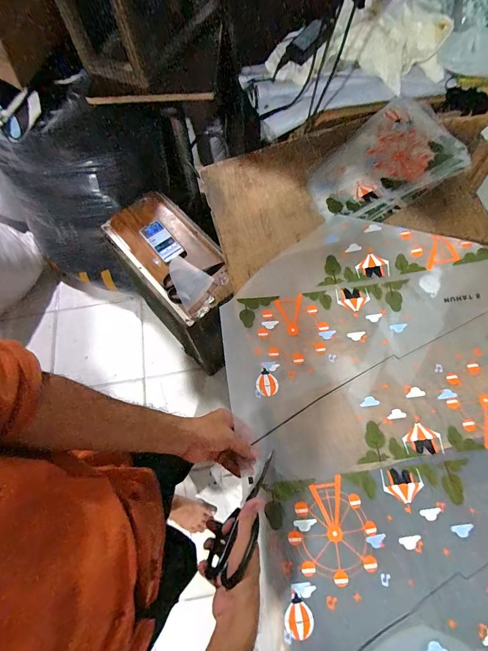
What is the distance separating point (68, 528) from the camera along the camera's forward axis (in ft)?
0.994

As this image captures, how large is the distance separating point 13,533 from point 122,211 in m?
0.947

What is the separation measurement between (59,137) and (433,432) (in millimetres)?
1382

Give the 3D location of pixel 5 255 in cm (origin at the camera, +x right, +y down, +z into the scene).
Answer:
(-99.2, -29.2, 130.6)

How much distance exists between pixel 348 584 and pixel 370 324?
0.438 metres

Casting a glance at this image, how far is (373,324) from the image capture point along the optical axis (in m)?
0.638

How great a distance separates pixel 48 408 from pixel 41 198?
1.237 meters

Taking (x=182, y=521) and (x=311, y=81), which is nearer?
(x=311, y=81)

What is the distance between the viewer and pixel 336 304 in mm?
660

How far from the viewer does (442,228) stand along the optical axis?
709mm

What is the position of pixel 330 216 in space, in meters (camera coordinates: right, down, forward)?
(0.200, -0.251, 0.724)

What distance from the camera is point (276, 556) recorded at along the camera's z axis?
48.4cm

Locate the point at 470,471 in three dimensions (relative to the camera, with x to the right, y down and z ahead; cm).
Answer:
(39.2, 25.2, 54.3)

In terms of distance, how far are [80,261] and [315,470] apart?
1420mm

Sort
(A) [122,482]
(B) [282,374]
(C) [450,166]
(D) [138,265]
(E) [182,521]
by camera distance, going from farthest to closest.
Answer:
(E) [182,521] > (D) [138,265] > (C) [450,166] > (B) [282,374] > (A) [122,482]

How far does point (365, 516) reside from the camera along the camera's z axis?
19.95 inches

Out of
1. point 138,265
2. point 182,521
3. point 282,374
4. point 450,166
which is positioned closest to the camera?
point 282,374

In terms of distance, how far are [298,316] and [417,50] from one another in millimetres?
801

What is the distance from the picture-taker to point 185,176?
1.498 metres

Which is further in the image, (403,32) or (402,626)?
(403,32)

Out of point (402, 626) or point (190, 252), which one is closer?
point (402, 626)

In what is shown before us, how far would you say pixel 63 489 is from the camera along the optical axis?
1.078ft

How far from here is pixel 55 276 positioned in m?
1.534
